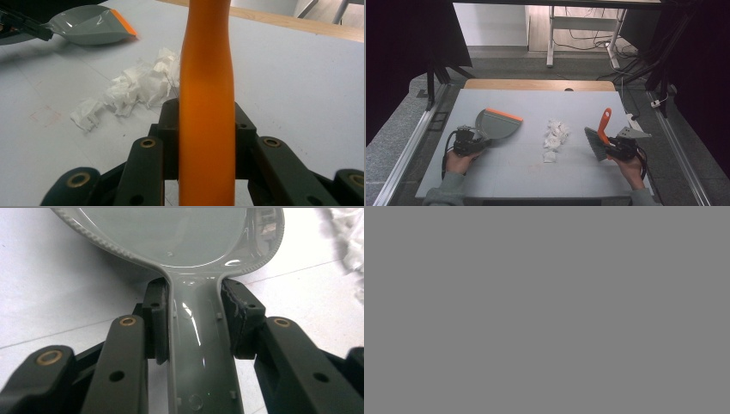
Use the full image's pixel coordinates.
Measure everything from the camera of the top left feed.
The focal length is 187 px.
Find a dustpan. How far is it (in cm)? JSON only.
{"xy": [92, 25], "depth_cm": 41.5}
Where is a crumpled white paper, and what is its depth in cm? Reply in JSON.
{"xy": [132, 87], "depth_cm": 24.1}
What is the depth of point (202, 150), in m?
0.07
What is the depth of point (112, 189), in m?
0.07
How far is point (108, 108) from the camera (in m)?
0.26
